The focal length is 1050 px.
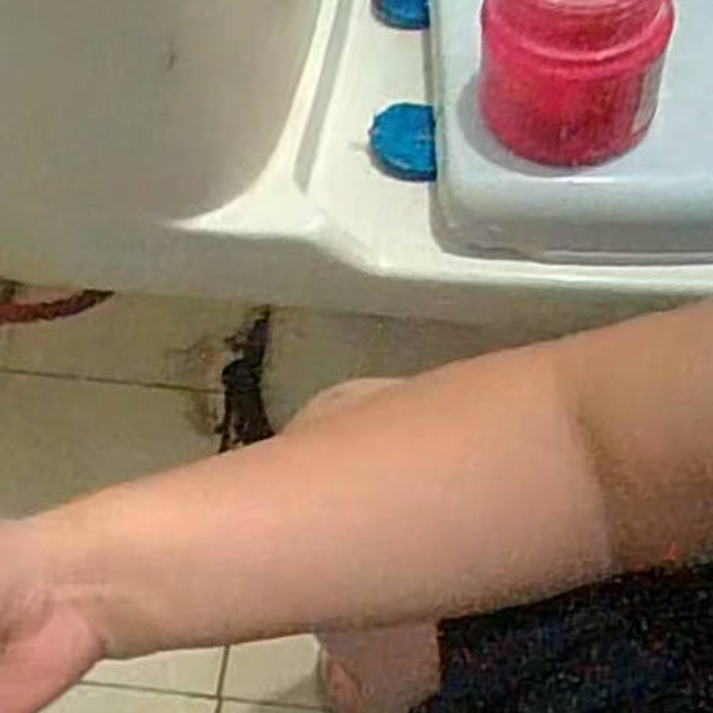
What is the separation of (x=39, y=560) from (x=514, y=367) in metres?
0.19

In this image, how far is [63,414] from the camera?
1032 millimetres

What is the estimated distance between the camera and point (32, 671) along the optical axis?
375mm

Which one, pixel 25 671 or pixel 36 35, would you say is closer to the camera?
pixel 25 671

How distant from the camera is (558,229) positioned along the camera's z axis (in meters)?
0.62

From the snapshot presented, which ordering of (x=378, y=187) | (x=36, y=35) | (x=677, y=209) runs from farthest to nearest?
1. (x=378, y=187)
2. (x=677, y=209)
3. (x=36, y=35)

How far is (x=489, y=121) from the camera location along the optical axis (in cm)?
58.0

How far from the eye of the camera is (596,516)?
1.305 ft

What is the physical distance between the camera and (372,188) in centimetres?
67.2

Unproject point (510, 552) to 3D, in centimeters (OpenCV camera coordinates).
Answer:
(5.8, 7.4, 40.0)

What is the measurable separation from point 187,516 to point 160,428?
0.66 meters

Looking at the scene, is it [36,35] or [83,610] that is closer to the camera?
[83,610]

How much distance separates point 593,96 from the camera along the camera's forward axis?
21.57 inches

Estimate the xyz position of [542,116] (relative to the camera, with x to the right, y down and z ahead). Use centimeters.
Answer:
(10.1, -12.9, 56.6)

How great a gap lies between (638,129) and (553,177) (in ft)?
0.17

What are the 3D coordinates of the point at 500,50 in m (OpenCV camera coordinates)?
(0.074, -0.158, 0.539)

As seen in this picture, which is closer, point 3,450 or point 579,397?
point 579,397

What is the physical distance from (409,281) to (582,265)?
0.10 m

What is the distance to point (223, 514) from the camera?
0.39 m

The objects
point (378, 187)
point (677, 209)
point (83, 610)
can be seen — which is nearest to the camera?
point (83, 610)

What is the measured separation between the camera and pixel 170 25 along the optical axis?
547 mm

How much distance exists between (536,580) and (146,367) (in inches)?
29.55

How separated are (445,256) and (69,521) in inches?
12.47
